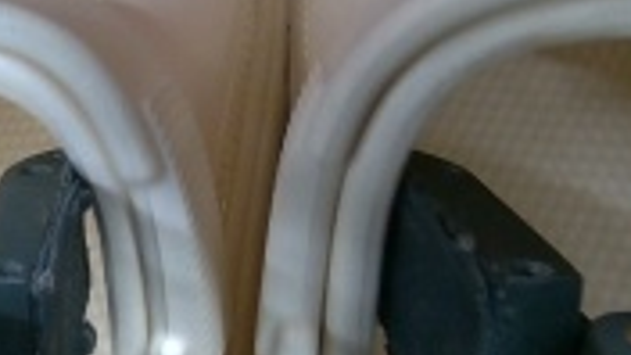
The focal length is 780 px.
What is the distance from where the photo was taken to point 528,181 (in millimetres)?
148

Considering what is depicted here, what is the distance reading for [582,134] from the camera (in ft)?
0.492

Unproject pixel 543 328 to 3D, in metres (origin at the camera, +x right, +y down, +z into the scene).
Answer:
(0.020, 0.014, 0.077)

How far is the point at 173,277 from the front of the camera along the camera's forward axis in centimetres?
8.4

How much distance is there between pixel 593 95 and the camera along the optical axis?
0.490 feet

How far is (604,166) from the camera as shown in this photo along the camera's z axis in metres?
0.149

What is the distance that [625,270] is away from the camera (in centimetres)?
14.0

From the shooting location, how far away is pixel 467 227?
83 millimetres

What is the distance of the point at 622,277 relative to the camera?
14.0 centimetres

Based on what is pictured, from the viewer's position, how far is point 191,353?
86 millimetres
